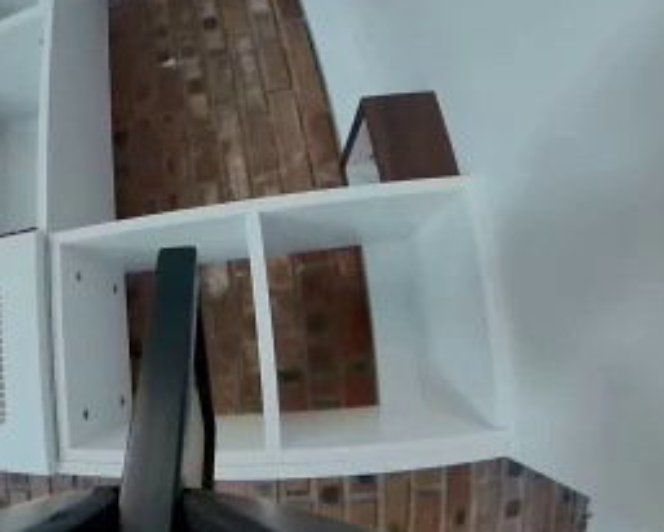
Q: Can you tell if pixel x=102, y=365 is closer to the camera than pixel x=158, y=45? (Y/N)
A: Y.
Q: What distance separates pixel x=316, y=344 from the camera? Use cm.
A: 71.2 centimetres.
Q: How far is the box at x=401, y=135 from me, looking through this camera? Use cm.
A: 49.3 centimetres.
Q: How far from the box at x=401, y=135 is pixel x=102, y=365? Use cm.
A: 49.6 centimetres.
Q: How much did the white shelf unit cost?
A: The photo can't show what the shelf unit cost.
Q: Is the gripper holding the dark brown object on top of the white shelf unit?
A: No, it isn't
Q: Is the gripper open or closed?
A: Can't tell from this view
